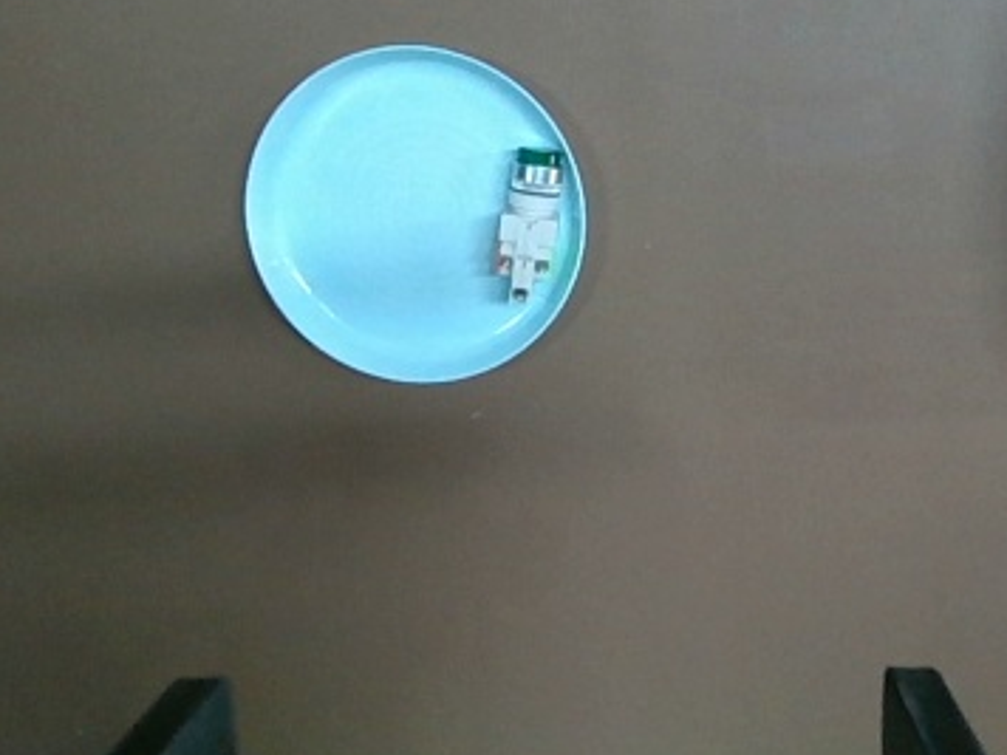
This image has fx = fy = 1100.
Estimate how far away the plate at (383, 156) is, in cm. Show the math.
Physical size ~ 18.5 cm
Edge pixels: (247, 213), (584, 213)
Size in pixels = 584 - 247 = 337 px
Distance = focal length * physical size / size in pixels = 1100 * 18.5 / 337 = 60.4 cm
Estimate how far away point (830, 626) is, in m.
0.661
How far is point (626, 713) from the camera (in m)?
0.679
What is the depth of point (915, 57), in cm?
58.3
